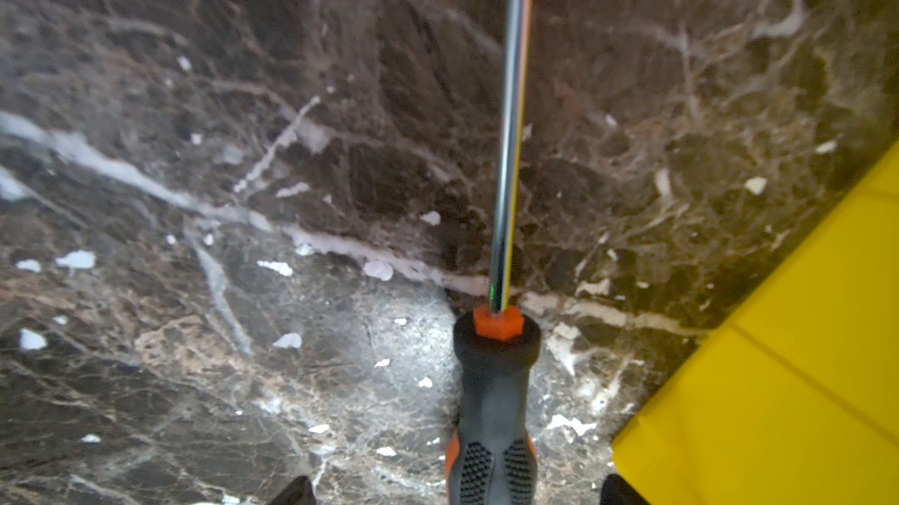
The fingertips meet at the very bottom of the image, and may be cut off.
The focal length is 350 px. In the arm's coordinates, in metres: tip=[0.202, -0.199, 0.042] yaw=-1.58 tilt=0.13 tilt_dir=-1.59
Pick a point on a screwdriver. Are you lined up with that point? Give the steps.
Screwdriver: pixel (492, 468)
Going straight down, the gripper lands at: (447, 450)
Error right in the picture ≈ 0.013 m
Error up in the picture ≈ 0.001 m
Picture right, in the arm's axes = (cos(yaw), sin(yaw)) = (cos(-1.58), sin(-1.58)) = (-0.009, -1.000)
Picture up, in the arm's axes = (-sin(yaw), cos(yaw)) = (1.000, -0.009)
Move = error right × picture right + error up × picture up = 0.013 × (-0.009, -1.000) + 0.001 × (1.000, -0.009) = (0.001, -0.013) m
Goal = tip + move = (0.202, -0.199) + (0.001, -0.013) = (0.203, -0.212) m
Distance to move = √(0.001² + (-0.013)²) = 0.013 m
Lined up (within 0.02 m)? 0.013 < 0.02, so yes
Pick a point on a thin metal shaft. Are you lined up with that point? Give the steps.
Thin metal shaft: pixel (508, 159)
Going straight down, the gripper lands at: (447, 450)
Error right in the picture ≈ 0.016 m
Error up in the picture ≈ 0.079 m
Picture right, in the arm's axes = (cos(yaw), sin(yaw)) = (cos(-1.58), sin(-1.58)) = (-0.009, -1.000)
Picture up, in the arm's axes = (-sin(yaw), cos(yaw)) = (1.000, -0.009)
Move = error right × picture right + error up × picture up = 0.016 × (-0.009, -1.000) + 0.079 × (1.000, -0.009) = (0.079, -0.017) m
Goal = tip + move = (0.202, -0.199) + (0.079, -0.017) = (0.281, -0.216) m
Distance to move = √(0.079² + (-0.017)²) = 0.081 m
Lined up (within 0.02 m)? 0.081 ≥ 0.02, so no
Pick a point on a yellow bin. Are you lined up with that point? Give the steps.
Yellow bin: pixel (824, 426)
Going straight down, the gripper lands at: (447, 450)
Error right in the picture ≈ 0.089 m
Error up in the picture ≈ 0.025 m
Picture right, in the arm's axes = (cos(yaw), sin(yaw)) = (cos(-1.58), sin(-1.58)) = (-0.009, -1.000)
Picture up, in the arm's axes = (-sin(yaw), cos(yaw)) = (1.000, -0.009)
Move = error right × picture right + error up × picture up = 0.089 × (-0.009, -1.000) + 0.025 × (1.000, -0.009) = (0.024, -0.089) m
Goal = tip + move = (0.202, -0.199) + (0.024, -0.089) = (0.226, -0.288) m
Distance to move = √(0.024² + (-0.089)²) = 0.092 m
Lined up (within 0.02 m)? 0.092 ≥ 0.02, so no
